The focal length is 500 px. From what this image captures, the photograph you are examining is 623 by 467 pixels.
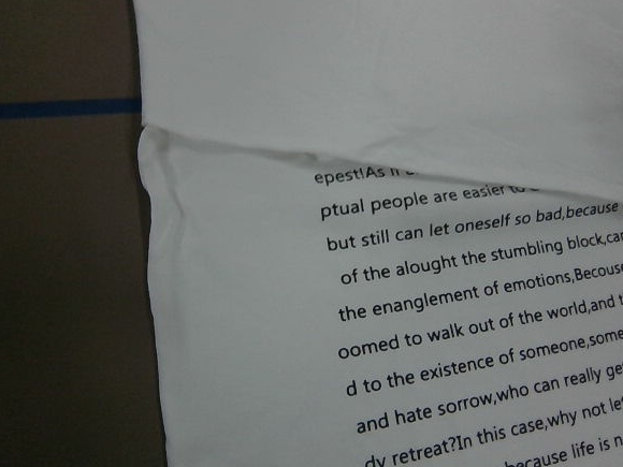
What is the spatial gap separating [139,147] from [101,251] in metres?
0.064

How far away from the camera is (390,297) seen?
313 millimetres

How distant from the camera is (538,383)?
0.325 m

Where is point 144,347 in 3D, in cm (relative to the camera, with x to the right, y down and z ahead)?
(-9.4, 6.4, 28.0)

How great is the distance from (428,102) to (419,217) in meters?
0.082

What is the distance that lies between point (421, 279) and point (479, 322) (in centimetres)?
4.7

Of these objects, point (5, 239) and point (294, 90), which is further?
point (294, 90)

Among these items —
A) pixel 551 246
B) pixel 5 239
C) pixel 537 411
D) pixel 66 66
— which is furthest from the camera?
pixel 551 246

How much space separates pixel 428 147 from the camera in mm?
333

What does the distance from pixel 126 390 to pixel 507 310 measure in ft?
0.784

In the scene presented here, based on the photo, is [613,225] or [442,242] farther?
[613,225]

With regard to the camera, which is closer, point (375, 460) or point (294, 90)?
point (375, 460)

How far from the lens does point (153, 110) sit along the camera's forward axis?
0.297 metres

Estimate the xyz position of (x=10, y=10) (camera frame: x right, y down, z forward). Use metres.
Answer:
(-0.181, -0.134, 0.295)

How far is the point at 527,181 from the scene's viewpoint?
0.347m

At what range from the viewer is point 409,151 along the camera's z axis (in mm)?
328

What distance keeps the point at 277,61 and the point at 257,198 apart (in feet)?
0.302

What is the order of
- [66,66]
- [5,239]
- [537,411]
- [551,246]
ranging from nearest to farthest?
[5,239] → [66,66] → [537,411] → [551,246]

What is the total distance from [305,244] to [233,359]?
80 mm

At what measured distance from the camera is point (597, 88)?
37.7cm

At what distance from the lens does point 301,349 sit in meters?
0.298

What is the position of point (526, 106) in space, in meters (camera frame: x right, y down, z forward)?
(0.155, -0.091, 0.360)

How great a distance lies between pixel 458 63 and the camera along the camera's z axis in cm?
35.4
